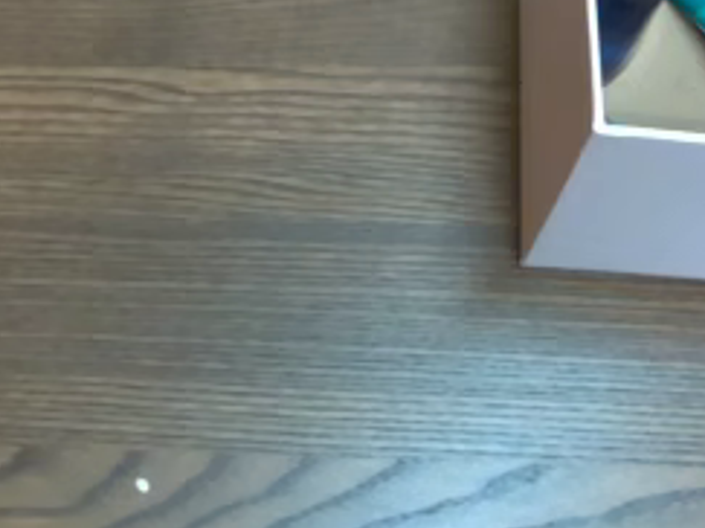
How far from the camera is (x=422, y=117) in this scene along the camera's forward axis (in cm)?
38.7

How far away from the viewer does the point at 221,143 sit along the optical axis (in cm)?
38.0

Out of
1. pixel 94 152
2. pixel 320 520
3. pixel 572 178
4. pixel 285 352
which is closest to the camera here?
pixel 572 178

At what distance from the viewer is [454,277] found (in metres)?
0.361

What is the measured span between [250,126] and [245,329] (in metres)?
0.087

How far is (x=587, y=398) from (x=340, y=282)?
0.098m

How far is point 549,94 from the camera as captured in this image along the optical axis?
333mm

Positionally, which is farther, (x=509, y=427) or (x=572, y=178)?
(x=509, y=427)

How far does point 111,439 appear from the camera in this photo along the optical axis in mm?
332

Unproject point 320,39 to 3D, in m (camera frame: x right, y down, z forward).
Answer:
(-0.014, -0.096, 0.401)

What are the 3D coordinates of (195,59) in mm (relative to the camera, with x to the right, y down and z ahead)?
(-67, -87, 395)

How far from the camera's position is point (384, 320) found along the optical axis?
0.353 metres

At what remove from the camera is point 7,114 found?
381 millimetres

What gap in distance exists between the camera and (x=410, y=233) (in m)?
0.367

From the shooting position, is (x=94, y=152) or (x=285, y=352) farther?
(x=94, y=152)

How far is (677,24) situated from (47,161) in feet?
0.886

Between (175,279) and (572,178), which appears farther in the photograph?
(175,279)

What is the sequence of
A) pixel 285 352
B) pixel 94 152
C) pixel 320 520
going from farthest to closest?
pixel 94 152 > pixel 285 352 > pixel 320 520

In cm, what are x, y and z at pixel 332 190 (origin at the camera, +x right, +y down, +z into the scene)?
(-0.9, -2.9, 37.3)

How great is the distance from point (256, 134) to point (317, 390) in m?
0.109

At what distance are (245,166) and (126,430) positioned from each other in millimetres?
114

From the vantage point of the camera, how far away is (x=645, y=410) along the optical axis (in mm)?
343
